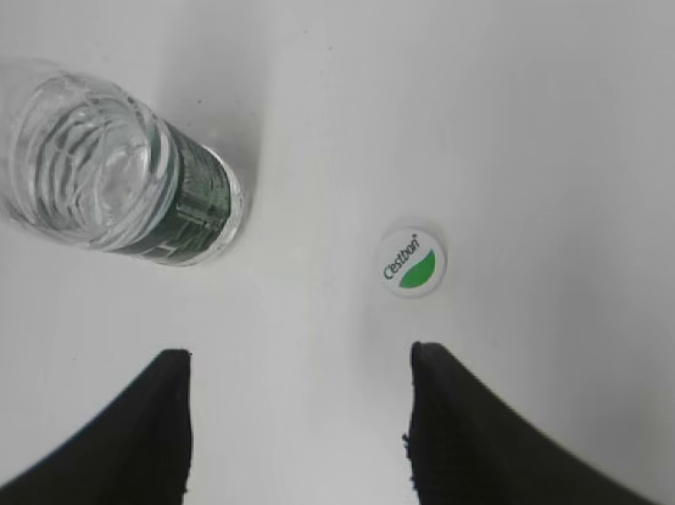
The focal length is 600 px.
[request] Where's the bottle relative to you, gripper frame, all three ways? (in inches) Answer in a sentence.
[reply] Go 2.6 inches to the left, 1.2 inches up and 3.0 inches forward.
